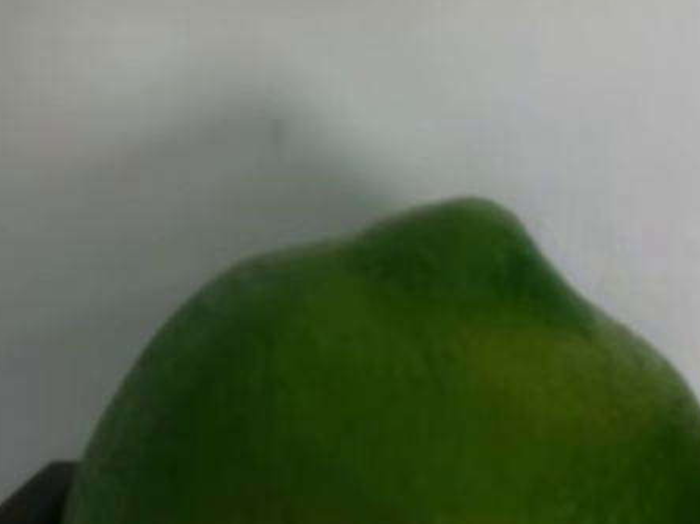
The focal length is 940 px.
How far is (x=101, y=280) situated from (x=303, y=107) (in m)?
0.040

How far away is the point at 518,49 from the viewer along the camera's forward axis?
13.5 centimetres

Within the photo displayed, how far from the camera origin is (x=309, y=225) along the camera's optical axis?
0.141m

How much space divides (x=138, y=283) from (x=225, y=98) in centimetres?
3.1

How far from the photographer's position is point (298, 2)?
0.443ft

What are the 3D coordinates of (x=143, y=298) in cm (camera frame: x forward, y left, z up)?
(14.4, 3.2, -0.6)

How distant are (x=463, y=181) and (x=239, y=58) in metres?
0.037

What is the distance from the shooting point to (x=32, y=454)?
0.149m

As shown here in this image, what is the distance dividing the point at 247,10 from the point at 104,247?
1.61 inches

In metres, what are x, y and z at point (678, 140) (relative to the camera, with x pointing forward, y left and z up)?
(0.137, -0.047, 0.017)

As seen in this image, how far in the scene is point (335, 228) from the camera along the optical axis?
141 mm

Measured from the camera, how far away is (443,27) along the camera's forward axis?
0.135 meters

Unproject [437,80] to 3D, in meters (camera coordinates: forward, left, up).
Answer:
(0.136, -0.012, 0.026)

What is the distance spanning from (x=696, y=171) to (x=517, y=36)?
0.105ft

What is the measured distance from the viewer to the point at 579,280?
141 millimetres

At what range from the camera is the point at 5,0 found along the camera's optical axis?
0.136m

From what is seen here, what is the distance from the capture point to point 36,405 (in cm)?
14.8
